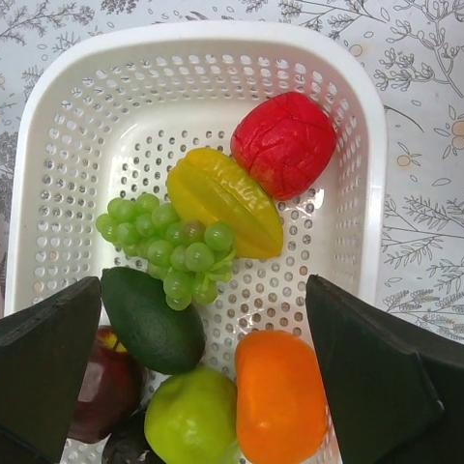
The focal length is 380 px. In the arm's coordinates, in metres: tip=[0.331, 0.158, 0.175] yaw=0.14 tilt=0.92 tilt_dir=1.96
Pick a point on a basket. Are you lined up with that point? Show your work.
Basket: pixel (119, 108)
Spot straight below the gripper: (266, 263)
Gap right in the picture ≈ -0.117 m
Gap up in the picture ≈ 0.126 m
Picture right, in the arm's axes = (cos(yaw), sin(yaw)) = (cos(0.14), sin(0.14)) = (0.990, 0.140)
Picture up, in the arm's axes = (-sin(yaw), cos(yaw)) = (-0.140, 0.990)
Move = gap right × picture right + gap up × picture up = -0.117 × (0.990, 0.140) + 0.126 × (-0.140, 0.990) = (-0.133, 0.108) m
New position = tip + move = (0.331, 0.158) + (-0.133, 0.108) = (0.198, 0.266) m
Length of the move = √((-0.133)² + 0.108²) = 0.171 m
Lined up (within 0.02 m)? 0.171 ≥ 0.02, so no
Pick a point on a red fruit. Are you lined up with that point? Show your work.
Red fruit: pixel (284, 142)
Spot straight below the gripper: (266, 263)
Gap right in the picture ≈ 0.021 m
Gap up in the picture ≈ 0.077 m
Picture right, in the arm's axes = (cos(yaw), sin(yaw)) = (cos(0.14), sin(0.14)) = (0.990, 0.140)
Picture up, in the arm's axes = (-sin(yaw), cos(yaw)) = (-0.140, 0.990)
Move = gap right × picture right + gap up × picture up = 0.021 × (0.990, 0.140) + 0.077 × (-0.140, 0.990) = (0.010, 0.079) m
New position = tip + move = (0.331, 0.158) + (0.010, 0.079) = (0.341, 0.237) m
Length of the move = √(0.010² + 0.079²) = 0.080 m
Lined up (within 0.02 m)? 0.080 ≥ 0.02, so no
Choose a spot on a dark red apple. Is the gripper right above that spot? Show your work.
Dark red apple: pixel (110, 393)
Spot straight below the gripper: (266, 263)
Gap right in the picture ≈ -0.102 m
Gap up in the picture ≈ -0.093 m
Picture right, in the arm's axes = (cos(yaw), sin(yaw)) = (cos(0.14), sin(0.14)) = (0.990, 0.140)
Picture up, in the arm's axes = (-sin(yaw), cos(yaw)) = (-0.140, 0.990)
Move = gap right × picture right + gap up × picture up = -0.102 × (0.990, 0.140) + (-0.093) × (-0.140, 0.990) = (-0.088, -0.106) m
New position = tip + move = (0.331, 0.158) + (-0.088, -0.106) = (0.243, 0.052) m
Length of the move = √((-0.088)² + (-0.106)²) = 0.138 m
Lined up (within 0.02 m)? 0.138 ≥ 0.02, so no
